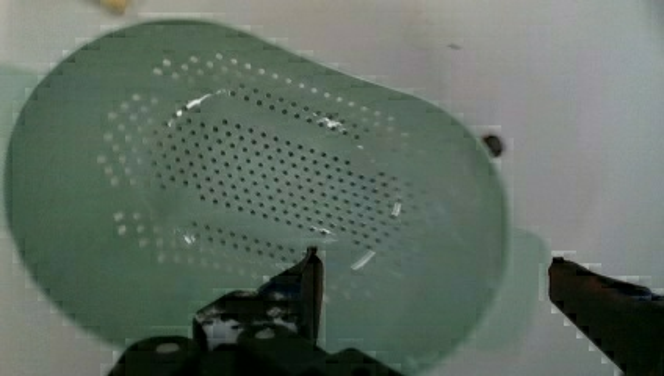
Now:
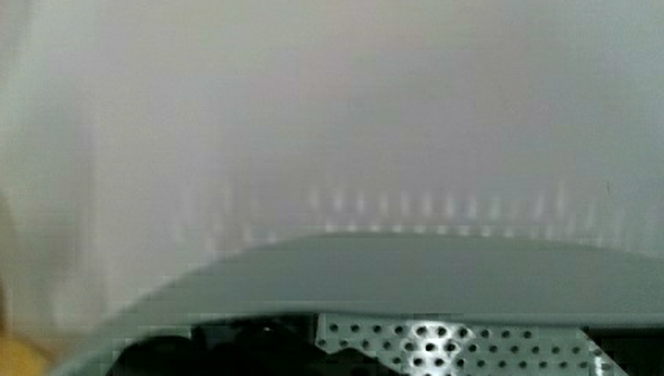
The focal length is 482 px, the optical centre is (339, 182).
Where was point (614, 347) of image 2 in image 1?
on the gripper
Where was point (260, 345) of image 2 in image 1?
on the gripper
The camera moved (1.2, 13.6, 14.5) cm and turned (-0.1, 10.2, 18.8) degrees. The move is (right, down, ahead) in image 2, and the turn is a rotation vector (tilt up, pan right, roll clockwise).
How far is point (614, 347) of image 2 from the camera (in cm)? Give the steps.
Same point in image 1: it moves with the camera, so can't triangulate
Depth ~ 13.5 cm
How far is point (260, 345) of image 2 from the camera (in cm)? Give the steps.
Same point in image 1: it moves with the camera, so can't triangulate
Depth ~ 9.8 cm
